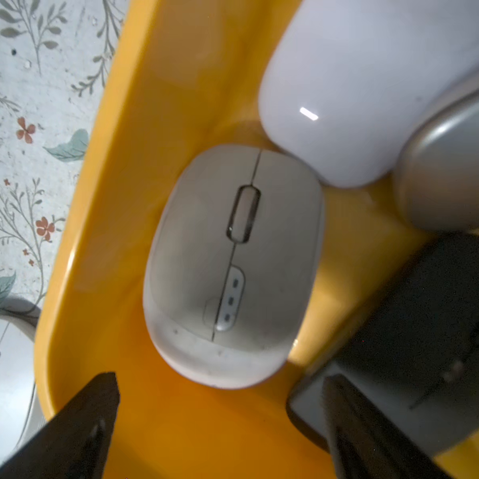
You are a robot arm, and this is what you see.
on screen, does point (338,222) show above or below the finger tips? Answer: above
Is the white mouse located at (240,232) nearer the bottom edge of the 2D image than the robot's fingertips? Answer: no
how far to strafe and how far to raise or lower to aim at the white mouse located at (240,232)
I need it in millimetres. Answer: right: 5 and up: 48
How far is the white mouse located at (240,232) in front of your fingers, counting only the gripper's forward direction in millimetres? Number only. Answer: 18
